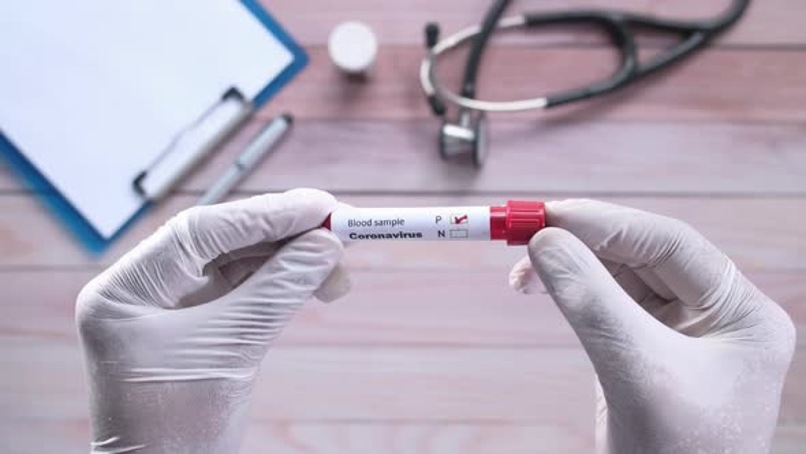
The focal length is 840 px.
Q: Can I get the width of the white container lid at column 353, row 47 (mm)? Return JSON.
A: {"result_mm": 33}
Q: How far should the jaws open to grab the stethoscope chest piece at column 466, row 137 (mm)? Return JSON.
A: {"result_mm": 36}
Q: How big is the clipboard clip at column 193, row 145 along its longest side (mm)? Return JSON.
A: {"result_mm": 93}
